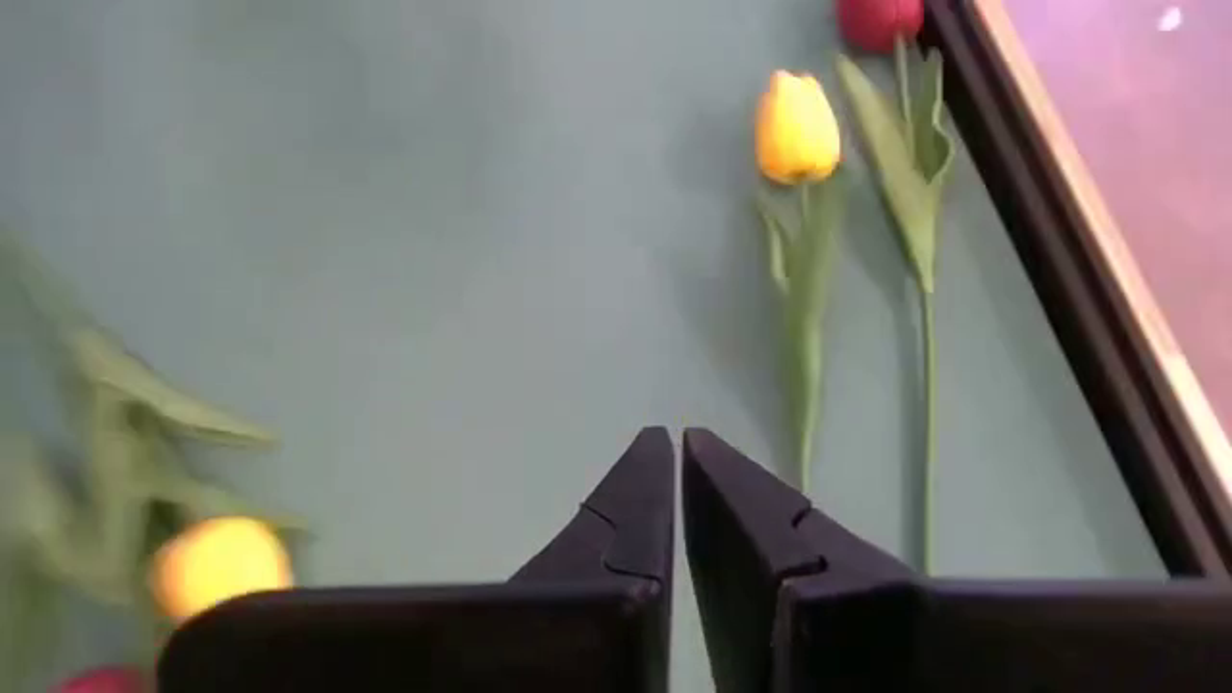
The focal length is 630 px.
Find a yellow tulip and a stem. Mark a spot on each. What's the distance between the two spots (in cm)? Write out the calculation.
Yellow tulip: at (797, 126), depth ≈ 25.2 cm
Stem: at (926, 295), depth ≈ 25.2 cm
Offset in the image plane ≈ 8.6 cm
Depth offset = 25.2 − 25.2 = 0.0 cm
Distance = √(offset in the image plane² + depth offset²) = √(8.6² + 0.0²) = 8.6 cm
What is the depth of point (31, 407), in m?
0.27
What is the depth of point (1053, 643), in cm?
3.6
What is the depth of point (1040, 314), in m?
0.25
